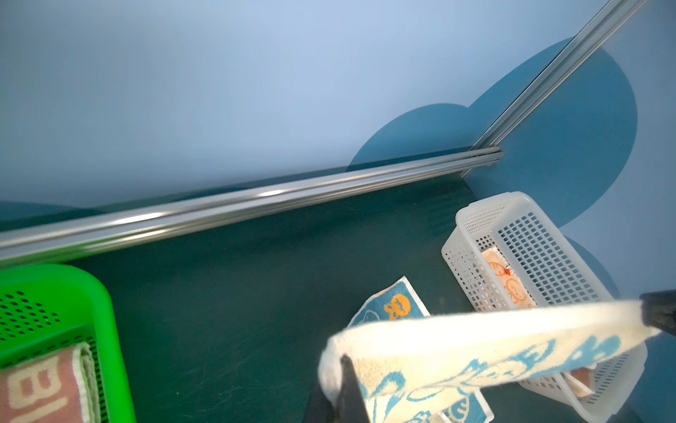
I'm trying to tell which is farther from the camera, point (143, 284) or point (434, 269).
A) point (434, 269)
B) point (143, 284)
A

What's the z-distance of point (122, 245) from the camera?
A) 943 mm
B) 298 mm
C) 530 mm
B

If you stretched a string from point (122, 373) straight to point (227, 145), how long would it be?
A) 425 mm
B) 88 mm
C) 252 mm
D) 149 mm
C

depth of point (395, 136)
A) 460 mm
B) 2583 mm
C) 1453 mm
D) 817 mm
A

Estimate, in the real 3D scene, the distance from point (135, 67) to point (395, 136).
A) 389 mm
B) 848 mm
A

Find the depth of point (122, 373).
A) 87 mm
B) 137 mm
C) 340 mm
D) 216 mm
D

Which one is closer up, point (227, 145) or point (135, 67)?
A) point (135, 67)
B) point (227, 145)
A

